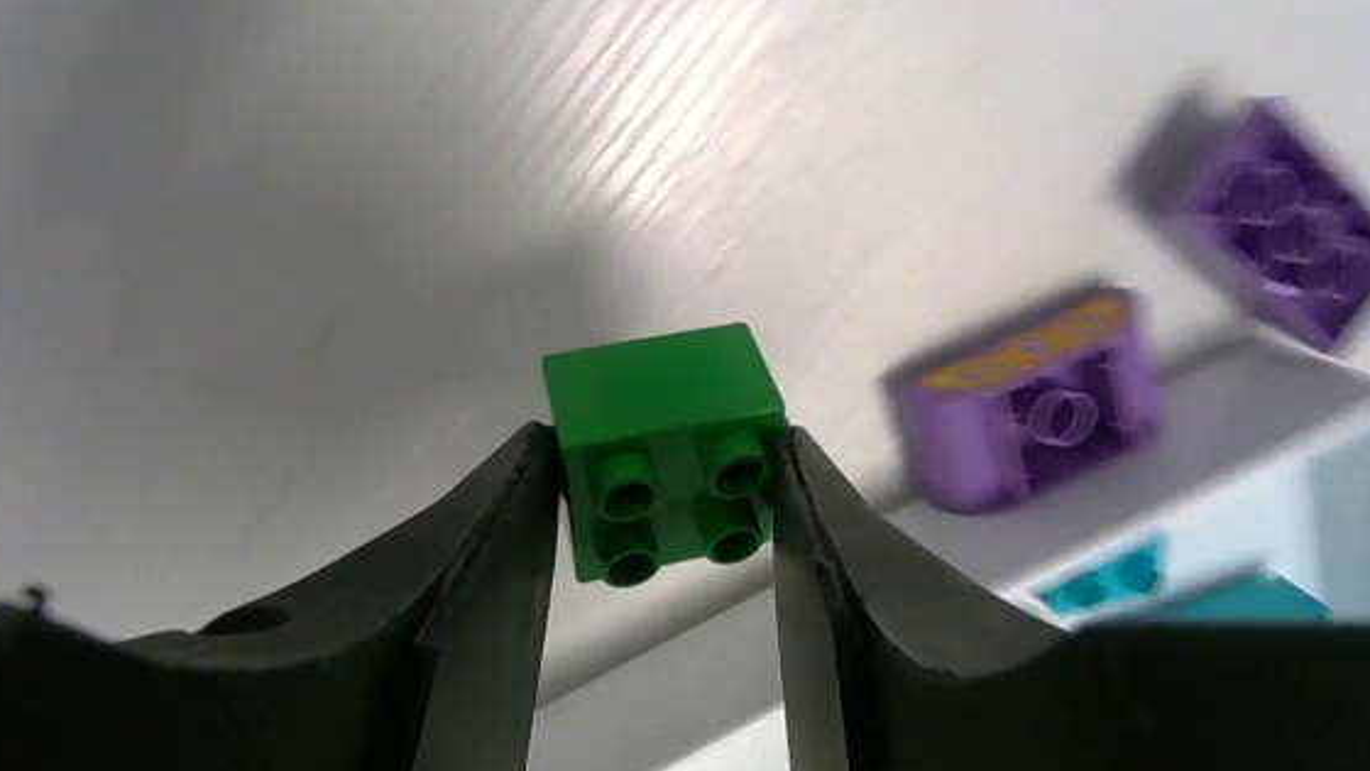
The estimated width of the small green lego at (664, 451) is 3.1 cm.
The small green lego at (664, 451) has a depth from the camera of 13.7 cm.
